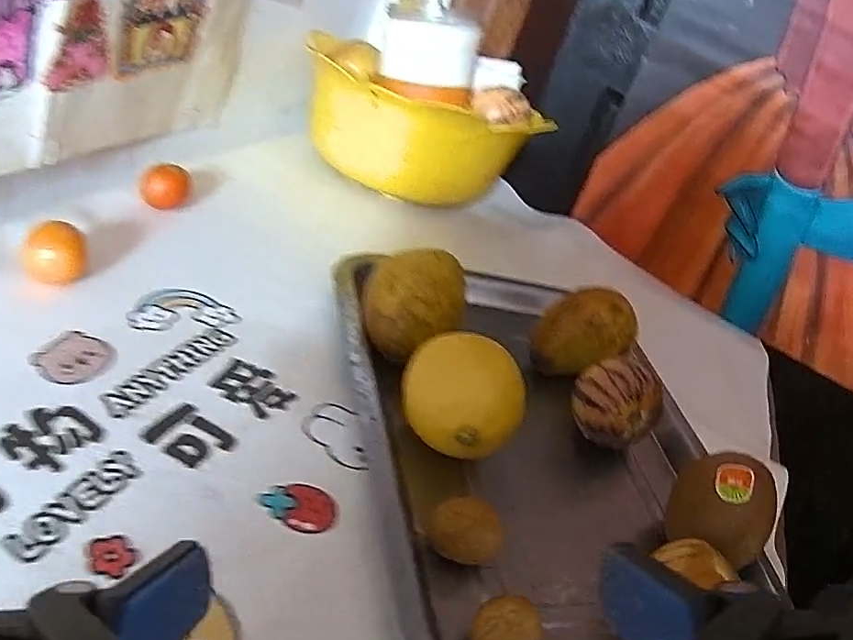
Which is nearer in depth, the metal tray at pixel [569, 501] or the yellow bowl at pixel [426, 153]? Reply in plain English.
It's the metal tray.
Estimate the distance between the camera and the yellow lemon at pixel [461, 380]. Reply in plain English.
297 mm, roughly.
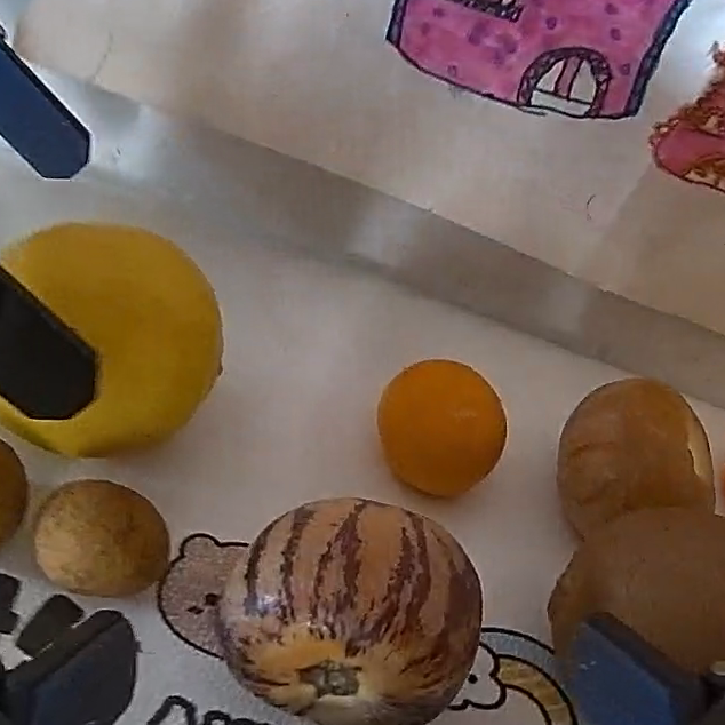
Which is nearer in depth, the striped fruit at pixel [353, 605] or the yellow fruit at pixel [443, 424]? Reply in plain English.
It's the striped fruit.
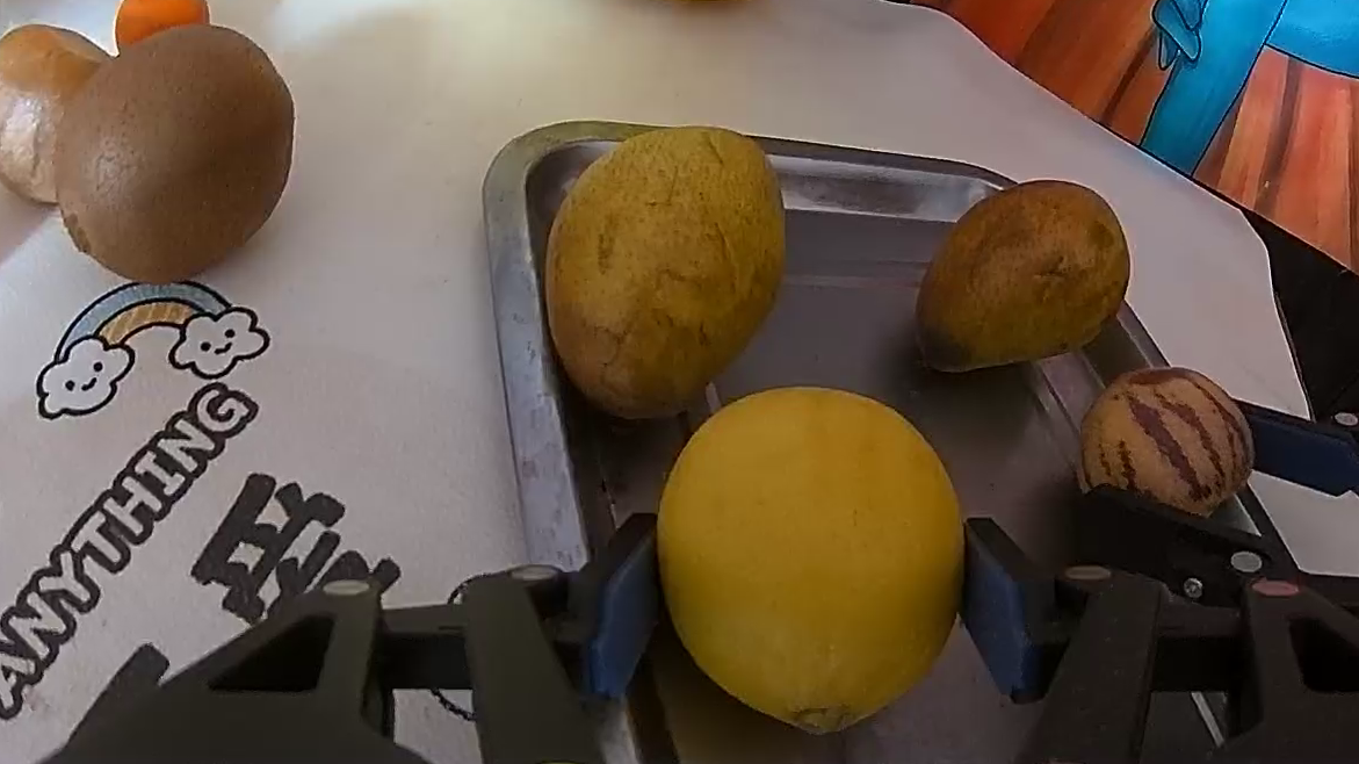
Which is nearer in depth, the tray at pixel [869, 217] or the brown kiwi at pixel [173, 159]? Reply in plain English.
It's the brown kiwi.
